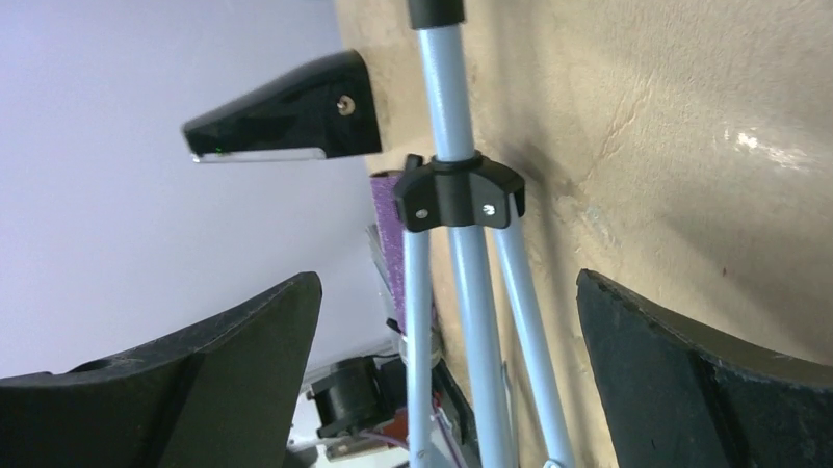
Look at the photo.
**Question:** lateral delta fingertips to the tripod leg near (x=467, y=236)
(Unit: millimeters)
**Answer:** right 11

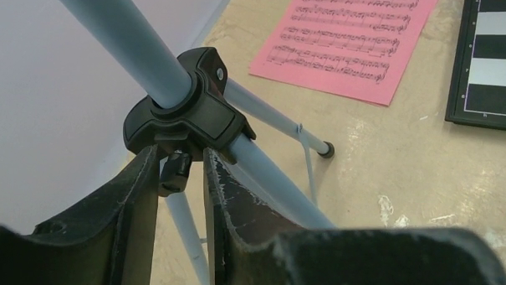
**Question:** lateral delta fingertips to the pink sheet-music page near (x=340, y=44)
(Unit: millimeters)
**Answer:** right 216

